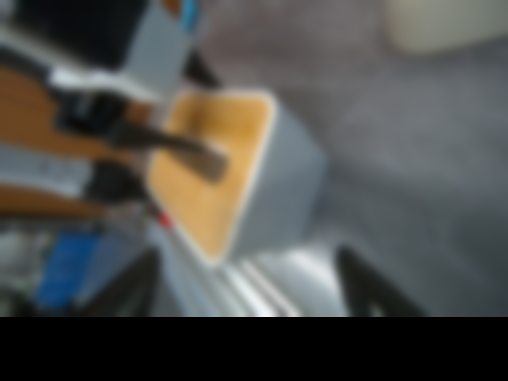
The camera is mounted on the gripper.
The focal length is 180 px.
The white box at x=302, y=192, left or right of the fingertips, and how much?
5.2 centimetres to the right
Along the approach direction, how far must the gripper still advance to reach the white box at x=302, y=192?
8.0 centimetres
